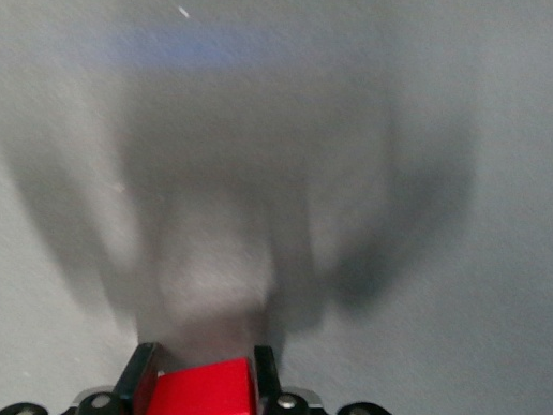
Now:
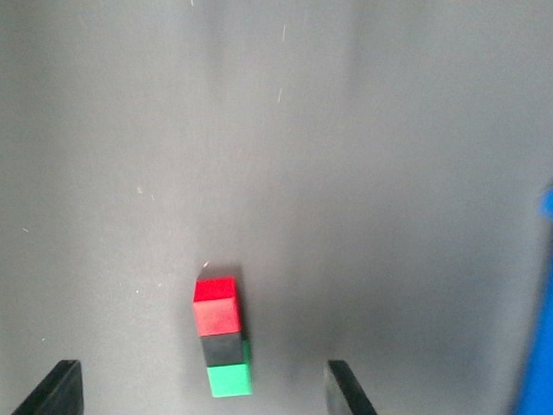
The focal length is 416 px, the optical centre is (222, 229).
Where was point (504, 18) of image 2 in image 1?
out of view
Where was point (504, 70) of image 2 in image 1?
out of view
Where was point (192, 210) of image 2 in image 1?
[64, 327]
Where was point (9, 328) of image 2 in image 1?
out of view
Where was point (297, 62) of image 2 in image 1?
out of view
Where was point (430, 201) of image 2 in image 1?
out of view
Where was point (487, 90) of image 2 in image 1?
out of view
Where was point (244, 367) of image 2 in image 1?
out of view
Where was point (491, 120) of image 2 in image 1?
out of view
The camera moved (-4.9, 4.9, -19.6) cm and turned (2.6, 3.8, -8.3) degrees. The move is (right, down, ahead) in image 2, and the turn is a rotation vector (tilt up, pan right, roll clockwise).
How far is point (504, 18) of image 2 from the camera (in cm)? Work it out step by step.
Match in image 1: out of view, so can't triangulate
Estimated depth ≈ 28.4 cm
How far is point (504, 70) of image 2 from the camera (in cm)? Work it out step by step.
Match in image 1: out of view, so can't triangulate
Estimated depth ≈ 29.6 cm
